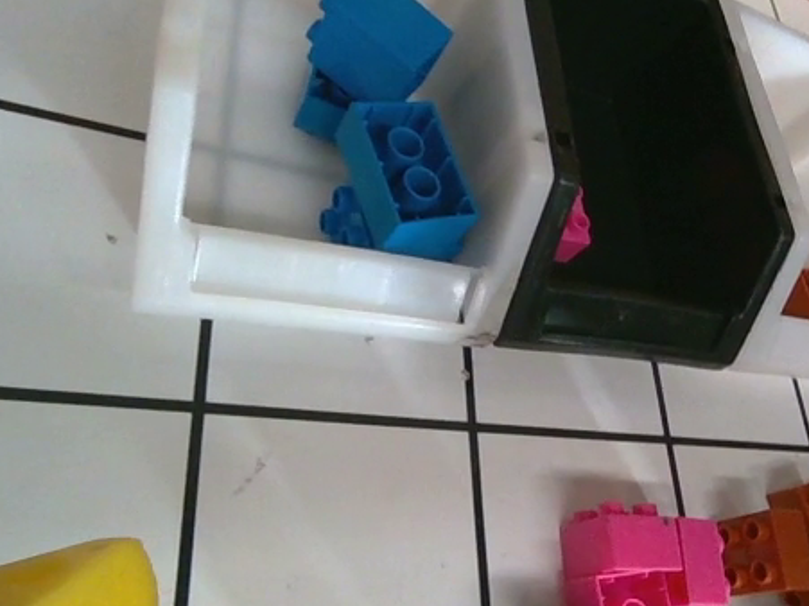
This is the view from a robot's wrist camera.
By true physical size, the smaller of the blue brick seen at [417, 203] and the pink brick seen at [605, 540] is the pink brick.
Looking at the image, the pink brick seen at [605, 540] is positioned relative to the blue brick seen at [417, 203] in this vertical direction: down.
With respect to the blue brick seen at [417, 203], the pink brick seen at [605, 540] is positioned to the right in the frame.
